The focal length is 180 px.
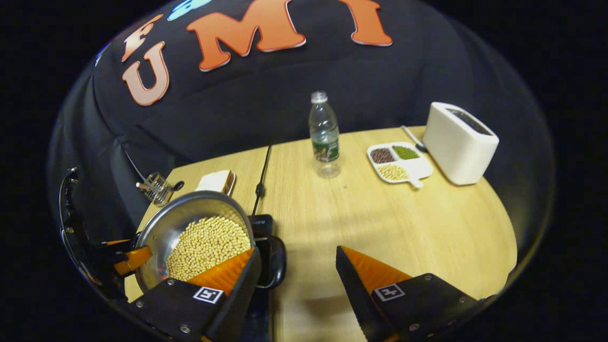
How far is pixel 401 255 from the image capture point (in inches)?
8.85

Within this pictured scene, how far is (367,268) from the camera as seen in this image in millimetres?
93

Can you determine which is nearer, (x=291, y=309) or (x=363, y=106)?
(x=291, y=309)

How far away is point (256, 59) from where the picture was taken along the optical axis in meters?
0.390

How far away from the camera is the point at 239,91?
456 millimetres

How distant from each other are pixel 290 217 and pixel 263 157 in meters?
0.248

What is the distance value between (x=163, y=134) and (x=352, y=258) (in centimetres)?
73.2

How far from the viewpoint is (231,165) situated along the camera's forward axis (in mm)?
492

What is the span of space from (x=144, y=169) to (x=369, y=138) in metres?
0.959

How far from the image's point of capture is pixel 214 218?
24.7 centimetres

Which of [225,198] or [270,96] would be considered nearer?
[225,198]

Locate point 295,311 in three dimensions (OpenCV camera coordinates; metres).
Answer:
(-0.007, 0.225, 0.171)

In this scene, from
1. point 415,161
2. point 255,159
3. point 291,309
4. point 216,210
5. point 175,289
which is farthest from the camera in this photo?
point 255,159

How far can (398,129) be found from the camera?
20.39 inches

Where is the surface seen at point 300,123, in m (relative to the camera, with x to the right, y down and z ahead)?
(-0.010, -0.179, 0.556)

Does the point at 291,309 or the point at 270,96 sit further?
the point at 270,96

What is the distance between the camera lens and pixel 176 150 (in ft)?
1.837

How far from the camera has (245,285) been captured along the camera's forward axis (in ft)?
0.274

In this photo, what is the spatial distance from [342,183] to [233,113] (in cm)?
41.2

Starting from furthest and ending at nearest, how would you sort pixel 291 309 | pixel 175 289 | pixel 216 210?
pixel 216 210, pixel 291 309, pixel 175 289

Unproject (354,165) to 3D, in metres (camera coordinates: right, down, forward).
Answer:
(0.120, -0.018, 0.410)

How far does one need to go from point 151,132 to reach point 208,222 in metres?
0.569

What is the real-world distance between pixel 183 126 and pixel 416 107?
833 mm
